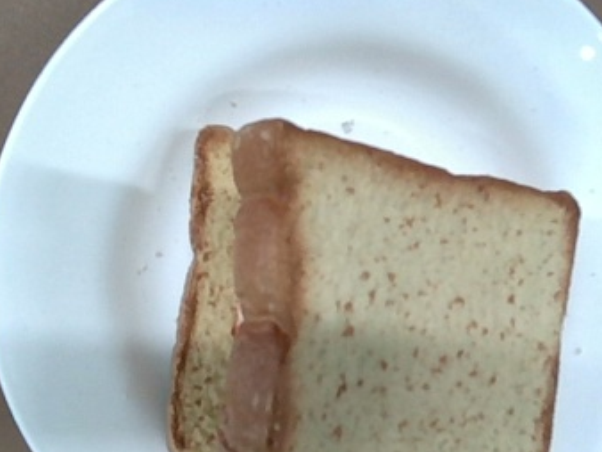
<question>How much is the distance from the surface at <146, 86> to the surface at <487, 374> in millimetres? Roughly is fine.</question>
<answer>131 millimeters</answer>
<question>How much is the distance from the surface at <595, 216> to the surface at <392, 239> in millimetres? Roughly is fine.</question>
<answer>107 millimeters</answer>
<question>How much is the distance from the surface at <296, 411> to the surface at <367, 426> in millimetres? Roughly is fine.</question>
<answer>22 millimeters</answer>
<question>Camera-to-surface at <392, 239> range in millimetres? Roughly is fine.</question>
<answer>166 millimeters</answer>
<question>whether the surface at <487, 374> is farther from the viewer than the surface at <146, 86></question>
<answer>no</answer>
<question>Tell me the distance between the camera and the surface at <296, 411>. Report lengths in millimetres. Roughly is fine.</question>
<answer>155 millimeters</answer>
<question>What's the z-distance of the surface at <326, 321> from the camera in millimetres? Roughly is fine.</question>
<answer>160 millimeters</answer>
